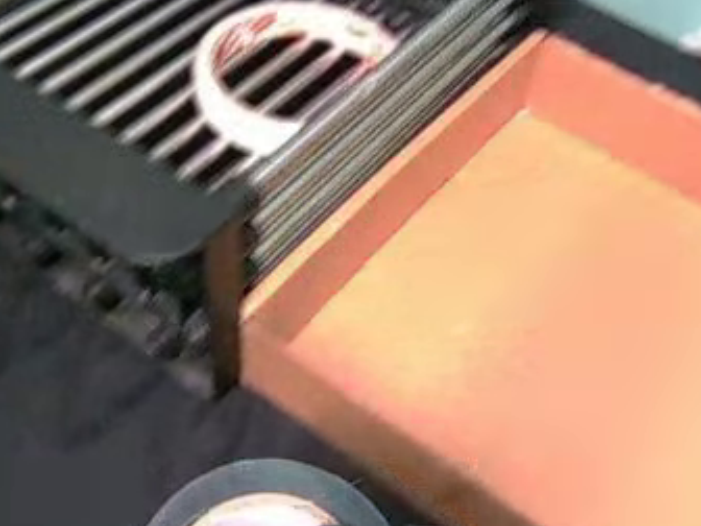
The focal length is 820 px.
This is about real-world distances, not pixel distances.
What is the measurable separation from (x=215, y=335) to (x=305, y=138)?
0.065 metres

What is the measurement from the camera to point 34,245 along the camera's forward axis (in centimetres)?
29.8

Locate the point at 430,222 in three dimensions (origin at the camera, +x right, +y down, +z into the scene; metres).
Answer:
(0.033, -0.016, 0.338)

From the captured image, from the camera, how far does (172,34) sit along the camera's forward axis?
38.5cm

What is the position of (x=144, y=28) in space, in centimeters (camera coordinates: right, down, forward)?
(-9.6, -10.9, 38.7)

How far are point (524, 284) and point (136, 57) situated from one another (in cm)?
19.9

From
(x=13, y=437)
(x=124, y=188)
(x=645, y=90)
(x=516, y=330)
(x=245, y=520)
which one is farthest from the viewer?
(x=645, y=90)

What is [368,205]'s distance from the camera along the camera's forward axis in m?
0.293

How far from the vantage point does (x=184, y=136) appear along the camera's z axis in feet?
1.128

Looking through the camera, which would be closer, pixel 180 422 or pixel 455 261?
pixel 180 422

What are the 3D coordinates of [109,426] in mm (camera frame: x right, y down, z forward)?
(-80, 54, 269)

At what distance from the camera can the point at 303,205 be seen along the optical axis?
277 millimetres

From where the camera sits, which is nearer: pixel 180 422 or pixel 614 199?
pixel 180 422

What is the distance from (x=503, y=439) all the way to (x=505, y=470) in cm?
1.2

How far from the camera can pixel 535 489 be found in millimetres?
265

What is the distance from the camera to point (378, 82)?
274 millimetres

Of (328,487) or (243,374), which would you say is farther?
(243,374)

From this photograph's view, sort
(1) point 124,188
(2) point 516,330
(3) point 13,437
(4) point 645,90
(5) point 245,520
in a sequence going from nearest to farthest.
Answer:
(5) point 245,520 < (1) point 124,188 < (3) point 13,437 < (2) point 516,330 < (4) point 645,90

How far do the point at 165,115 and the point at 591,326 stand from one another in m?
0.195

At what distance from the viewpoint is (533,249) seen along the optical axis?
0.334 meters

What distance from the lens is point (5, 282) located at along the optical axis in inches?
11.99

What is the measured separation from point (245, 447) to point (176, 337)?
0.142 feet

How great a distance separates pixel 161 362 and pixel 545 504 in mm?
138
